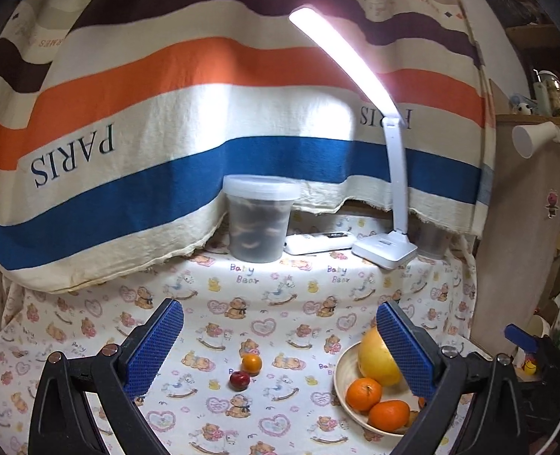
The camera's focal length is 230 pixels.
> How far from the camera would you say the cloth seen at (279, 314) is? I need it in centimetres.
30.9 cm
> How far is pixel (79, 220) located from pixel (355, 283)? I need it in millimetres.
378 mm
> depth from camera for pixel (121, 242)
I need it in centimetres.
21.4 cm
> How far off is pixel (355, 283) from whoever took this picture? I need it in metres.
0.324 m
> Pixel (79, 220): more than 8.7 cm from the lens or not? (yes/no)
yes
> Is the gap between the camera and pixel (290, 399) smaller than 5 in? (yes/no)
no
